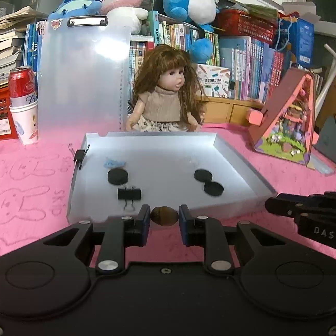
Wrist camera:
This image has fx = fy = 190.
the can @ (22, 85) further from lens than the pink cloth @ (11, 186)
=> Yes
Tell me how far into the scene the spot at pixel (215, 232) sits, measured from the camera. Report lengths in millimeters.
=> 86 millimeters
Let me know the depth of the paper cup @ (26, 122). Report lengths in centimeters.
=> 34.8 centimeters
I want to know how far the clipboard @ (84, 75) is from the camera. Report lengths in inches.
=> 15.1 inches
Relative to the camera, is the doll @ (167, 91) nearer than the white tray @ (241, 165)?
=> No
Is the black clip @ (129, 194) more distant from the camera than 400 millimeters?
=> No
